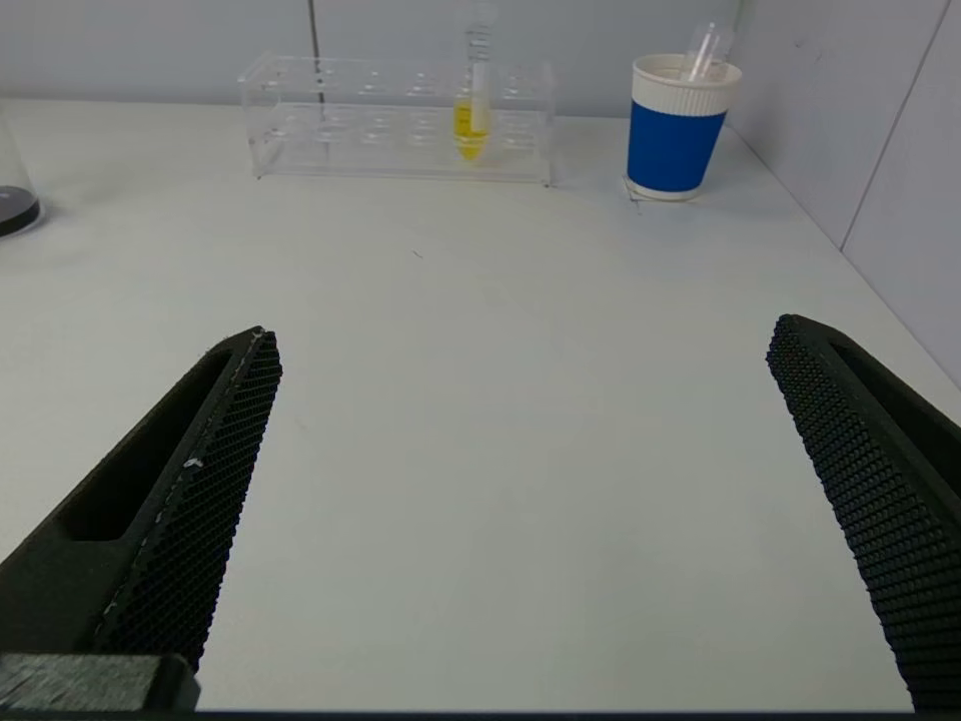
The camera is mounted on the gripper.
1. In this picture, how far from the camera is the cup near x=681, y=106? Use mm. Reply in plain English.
Seen from the camera, the cup near x=681, y=106 lies at a depth of 452 millimetres.
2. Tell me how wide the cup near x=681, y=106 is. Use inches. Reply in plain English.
For the cup near x=681, y=106, the width is 2.5 inches.
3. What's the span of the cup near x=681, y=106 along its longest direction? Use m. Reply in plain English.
In the real world, the longest dimension of the cup near x=681, y=106 is about 0.109 metres.
